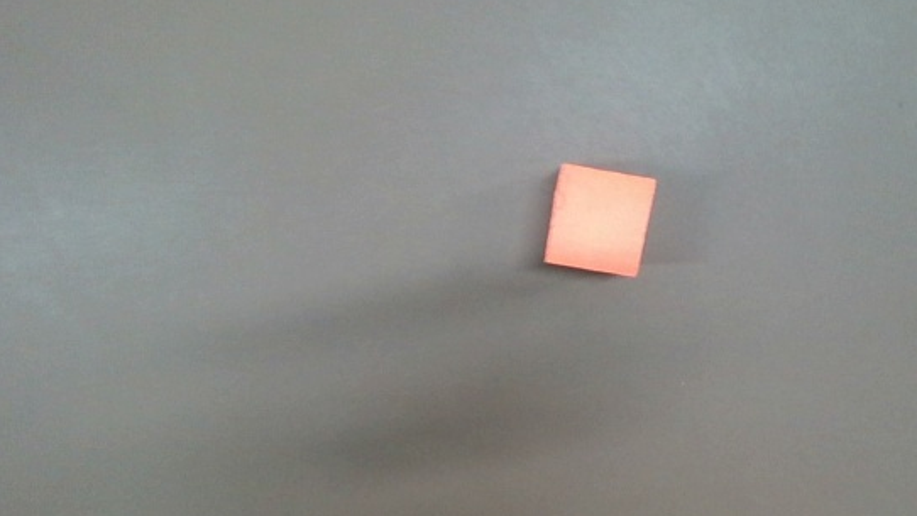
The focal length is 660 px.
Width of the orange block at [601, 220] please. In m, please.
0.065 m
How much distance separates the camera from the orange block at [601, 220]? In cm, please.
42.1 cm
